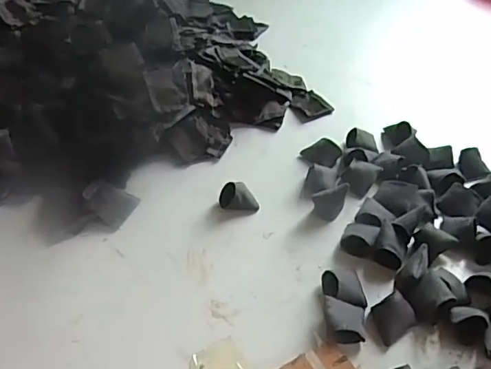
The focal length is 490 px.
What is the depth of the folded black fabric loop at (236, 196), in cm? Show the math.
Edges: (219, 202), (257, 202)
Actual size ≈ 4.3 cm
Apparent size = 257 - 219 = 38 px
Depth = focal length · actual size / apparent size = 490 · 4.3 / 38 = 55.4 cm
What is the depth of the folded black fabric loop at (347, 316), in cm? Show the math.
Edges: (340, 300), (341, 343)
Actual size ≈ 3.9 cm
Apparent size = √((341 - 340)² + (343 - 300)²) = 43 px
Depth = focal length · actual size / apparent size = 490 · 3.9 / 43 = 44.4 cm
